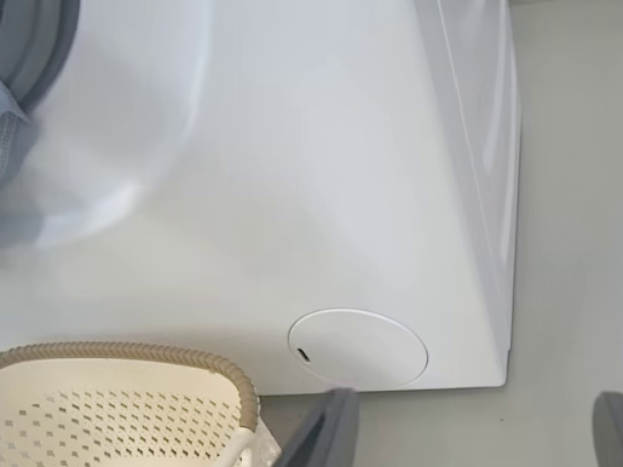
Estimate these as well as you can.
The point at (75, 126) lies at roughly 37.7 centimeters from the camera.
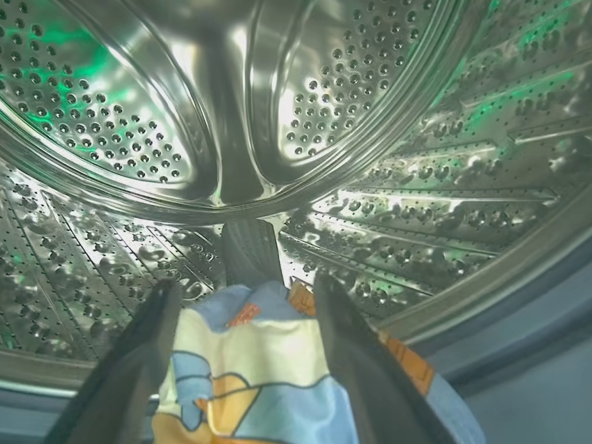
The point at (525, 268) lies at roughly 14.7 centimeters from the camera.
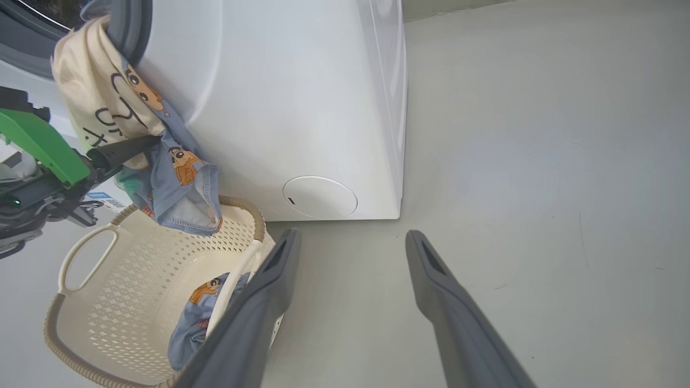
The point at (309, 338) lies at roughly 33.8 centimeters from the camera.
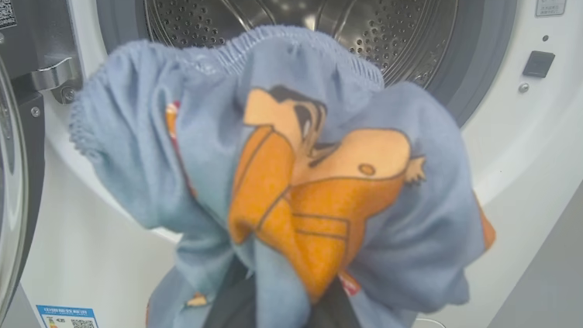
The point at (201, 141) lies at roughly 6.9 centimeters from the camera.
